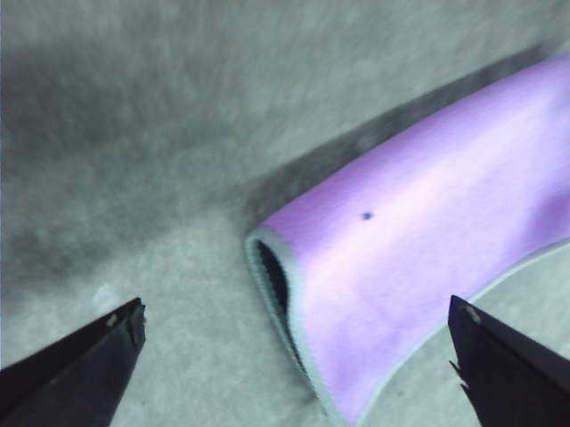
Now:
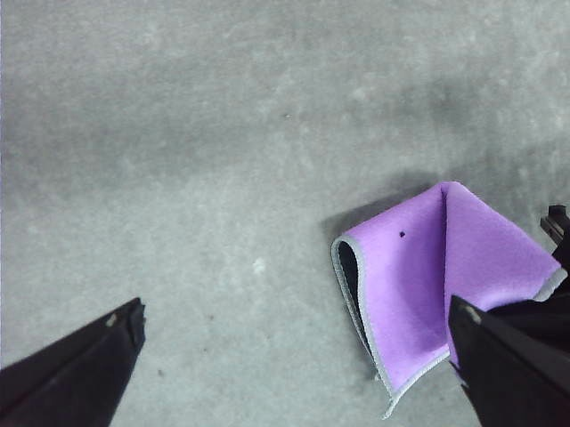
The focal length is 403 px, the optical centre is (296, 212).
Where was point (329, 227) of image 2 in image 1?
[237, 205]
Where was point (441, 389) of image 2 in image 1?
[399, 382]
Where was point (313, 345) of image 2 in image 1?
[222, 390]
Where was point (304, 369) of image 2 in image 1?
[211, 425]
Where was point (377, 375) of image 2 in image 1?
[320, 398]
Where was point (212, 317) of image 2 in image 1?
hidden
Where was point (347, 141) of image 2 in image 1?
[263, 39]
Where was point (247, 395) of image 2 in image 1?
out of view
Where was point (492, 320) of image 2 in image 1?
on the gripper
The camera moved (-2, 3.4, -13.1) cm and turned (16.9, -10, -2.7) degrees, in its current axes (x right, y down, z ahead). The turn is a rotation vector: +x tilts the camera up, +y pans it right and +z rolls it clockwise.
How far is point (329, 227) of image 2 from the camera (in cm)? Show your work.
In image 1: (237, 205)
Lens distortion: small
Without the rotation = (237, 205) rotated by (-16.9, 10, 2.7) degrees = (305, 325)
Parallax in y = 325 - 227 = 98 px
Pixels from centre = 325 - 212 = 113 px
Depth = (focal length * move down - pixels from centre * move ahead) / parallax = (403 * 3.4 - 113 * (-13.1)) / 98 = (1370.2 - (-1480.3)) / 98 = 2850.5 / 98 = 29.1 cm
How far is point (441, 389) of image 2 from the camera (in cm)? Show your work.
In image 1: (399, 382)
Lens distortion: small
Without the rotation = (399, 382) rotated by (-16.9, 10, 2.7) degrees = (496, 576)
Parallax in y = 576 - 389 = 187 px
Pixels from centre = 576 - 212 = 364 px
Depth = (focal length * move down - pixels from centre * move ahead) / parallax = (403 * 3.4 - 364 * (-13.1)) / 187 = (1370.2 - (-4768.4)) / 187 = 6138.6 / 187 = 32.8 cm
